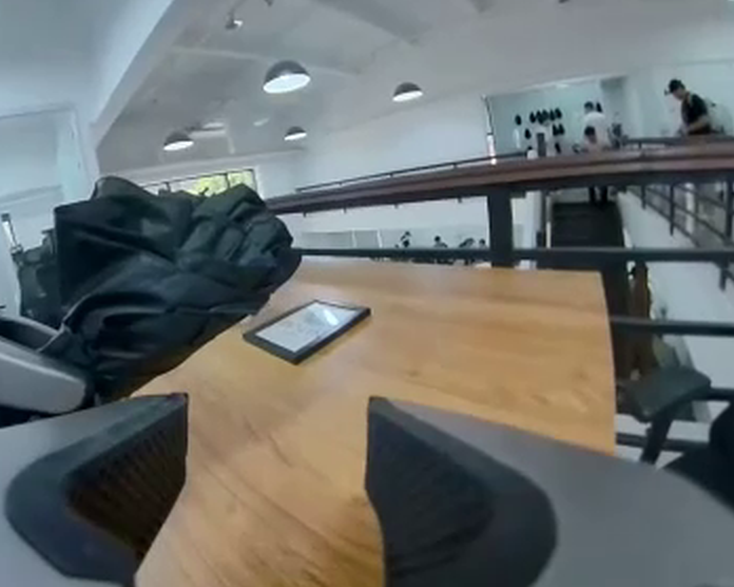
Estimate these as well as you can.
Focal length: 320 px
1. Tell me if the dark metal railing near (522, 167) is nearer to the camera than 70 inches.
yes
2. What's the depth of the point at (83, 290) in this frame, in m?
about 0.130 meters
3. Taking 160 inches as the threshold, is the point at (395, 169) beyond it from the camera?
yes
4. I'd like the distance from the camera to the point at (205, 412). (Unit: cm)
about 38.7 centimeters
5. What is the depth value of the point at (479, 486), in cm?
about 6.5 centimeters
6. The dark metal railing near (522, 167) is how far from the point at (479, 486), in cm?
about 85.1 centimeters
